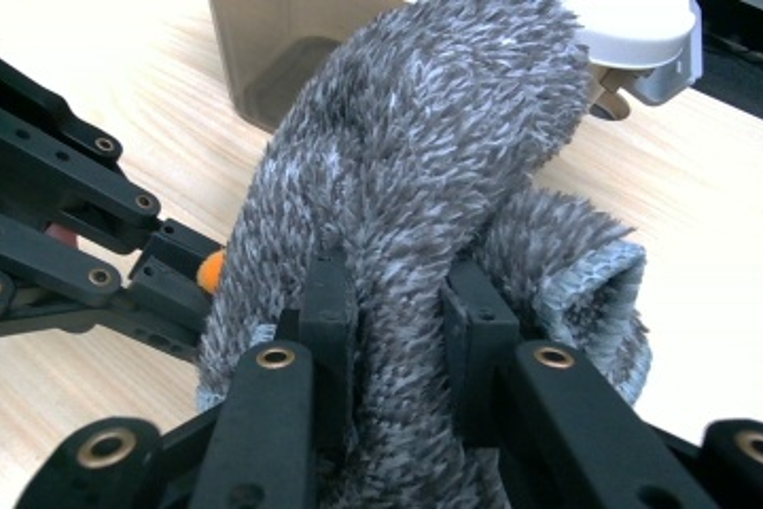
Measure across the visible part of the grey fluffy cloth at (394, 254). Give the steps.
Actual span ≈ 8.3 cm
Edges: (229, 254), (645, 254)
Apparent span = 645 − 229 = 416 px
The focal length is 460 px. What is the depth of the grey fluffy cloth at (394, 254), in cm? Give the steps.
Distance = focal length × actual span / apparent span = 460 × 8.3 / 416 = 9.2 cm
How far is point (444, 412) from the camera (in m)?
0.084
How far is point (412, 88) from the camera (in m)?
0.091
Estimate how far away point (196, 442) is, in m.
0.066
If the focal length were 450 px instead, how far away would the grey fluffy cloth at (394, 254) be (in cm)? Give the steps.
Distance = focal length × actual span / apparent span = 450 × 8.3 / 416 = 9.0 cm
